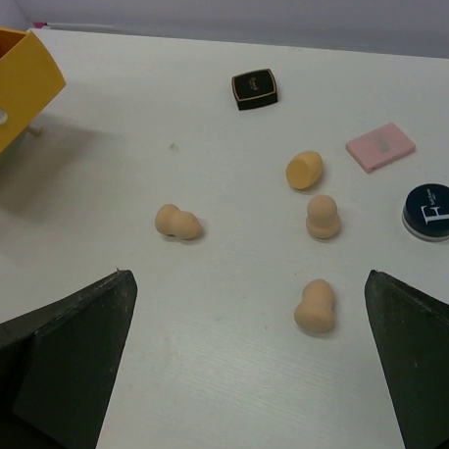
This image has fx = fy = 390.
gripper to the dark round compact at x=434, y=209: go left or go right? right
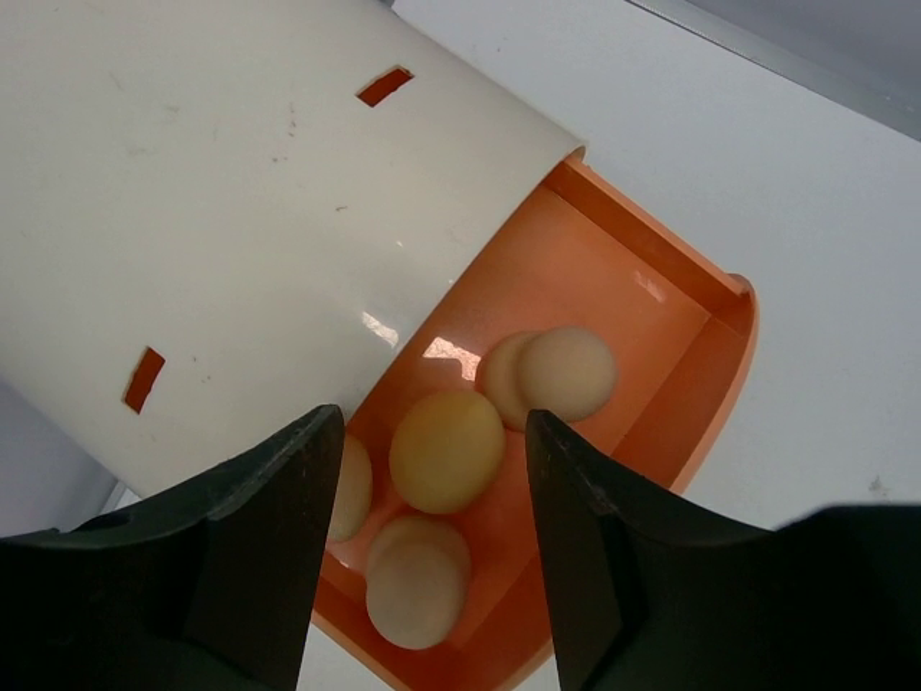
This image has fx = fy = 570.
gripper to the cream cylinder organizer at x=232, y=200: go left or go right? left
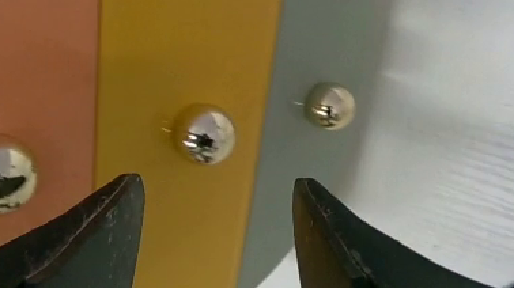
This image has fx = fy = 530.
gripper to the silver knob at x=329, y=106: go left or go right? right
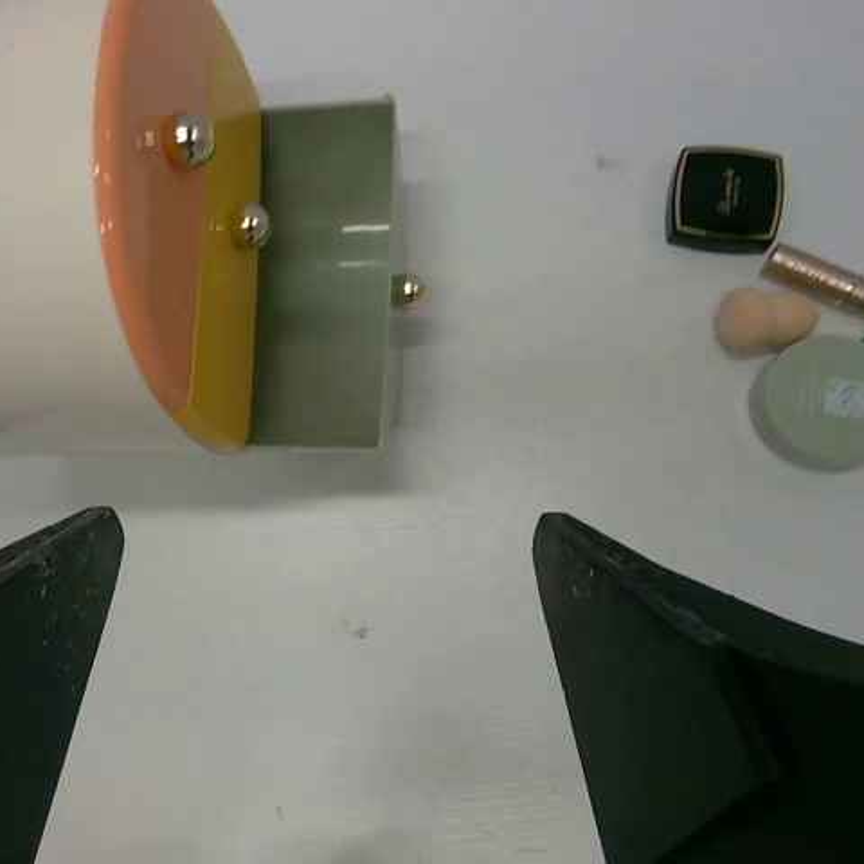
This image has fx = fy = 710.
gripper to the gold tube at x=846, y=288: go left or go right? right
